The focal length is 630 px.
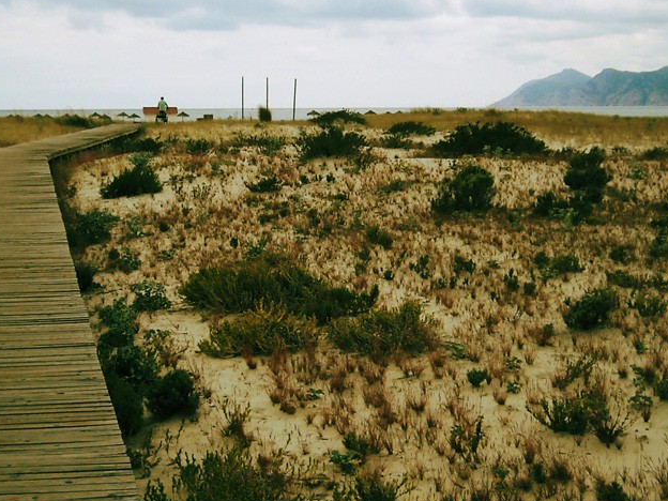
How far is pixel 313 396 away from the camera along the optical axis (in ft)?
19.6

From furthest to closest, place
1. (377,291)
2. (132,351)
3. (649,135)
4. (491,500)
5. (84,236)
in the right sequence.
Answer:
(649,135) → (84,236) → (377,291) → (132,351) → (491,500)

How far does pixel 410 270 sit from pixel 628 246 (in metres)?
3.61

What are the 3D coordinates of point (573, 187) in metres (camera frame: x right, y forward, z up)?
(5.55, 15.45, 1.46)

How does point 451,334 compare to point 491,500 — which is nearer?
point 491,500

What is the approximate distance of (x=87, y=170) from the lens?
17794mm

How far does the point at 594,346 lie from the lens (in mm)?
7134

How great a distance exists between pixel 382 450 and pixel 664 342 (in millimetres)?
3790

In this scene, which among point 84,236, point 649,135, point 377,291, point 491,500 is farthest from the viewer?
point 649,135

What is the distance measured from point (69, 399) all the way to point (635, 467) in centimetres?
421

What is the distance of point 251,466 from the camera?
4.72 meters

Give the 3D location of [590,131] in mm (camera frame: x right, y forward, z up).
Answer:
(11976, 31212, 5622)

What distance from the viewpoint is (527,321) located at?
7.78 metres

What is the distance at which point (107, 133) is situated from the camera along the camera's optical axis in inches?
1016

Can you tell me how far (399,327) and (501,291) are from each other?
220cm

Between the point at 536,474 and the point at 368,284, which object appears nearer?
the point at 536,474

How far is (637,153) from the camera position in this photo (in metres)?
21.9

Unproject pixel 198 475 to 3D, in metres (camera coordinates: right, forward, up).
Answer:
(-0.99, 4.49, -1.64)

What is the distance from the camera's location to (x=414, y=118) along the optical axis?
38.8m

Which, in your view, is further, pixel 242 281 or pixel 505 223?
pixel 505 223

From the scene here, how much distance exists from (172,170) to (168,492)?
14.0 meters

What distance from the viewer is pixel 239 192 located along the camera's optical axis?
1527 cm

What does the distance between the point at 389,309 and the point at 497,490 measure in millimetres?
3566
